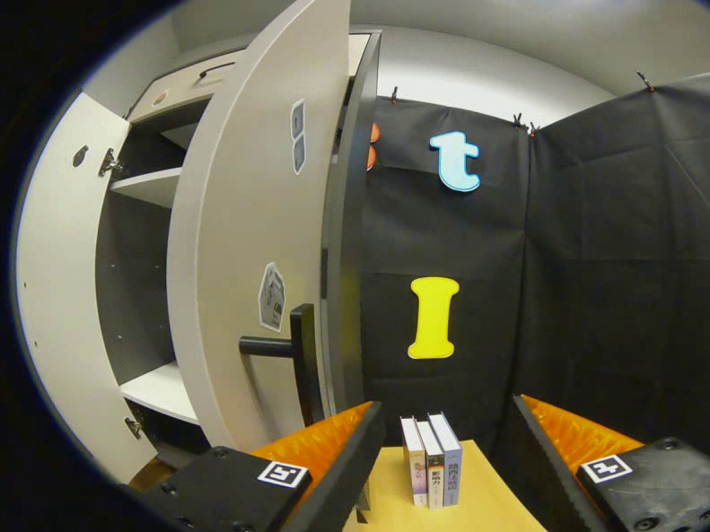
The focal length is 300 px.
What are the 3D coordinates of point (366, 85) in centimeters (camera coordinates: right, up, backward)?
(-0.6, 31.6, -37.0)

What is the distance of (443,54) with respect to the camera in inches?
46.47

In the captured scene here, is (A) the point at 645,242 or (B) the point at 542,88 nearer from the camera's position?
(A) the point at 645,242

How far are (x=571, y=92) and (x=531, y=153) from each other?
1150 mm

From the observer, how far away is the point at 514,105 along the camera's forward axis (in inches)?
43.75

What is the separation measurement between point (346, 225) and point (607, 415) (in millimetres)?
895

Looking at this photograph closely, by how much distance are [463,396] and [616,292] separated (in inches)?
28.92

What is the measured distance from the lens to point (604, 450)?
0.050 metres

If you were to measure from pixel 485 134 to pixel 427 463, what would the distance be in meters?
1.284

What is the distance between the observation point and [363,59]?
35.0 cm

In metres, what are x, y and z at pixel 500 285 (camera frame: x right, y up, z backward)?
(0.539, -0.085, -0.971)

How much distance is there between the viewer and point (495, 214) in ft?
3.200

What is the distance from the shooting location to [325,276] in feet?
1.109

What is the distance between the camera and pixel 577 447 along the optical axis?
59 millimetres

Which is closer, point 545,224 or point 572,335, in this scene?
point 572,335

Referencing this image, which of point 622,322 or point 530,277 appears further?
point 530,277

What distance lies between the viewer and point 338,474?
0.250ft
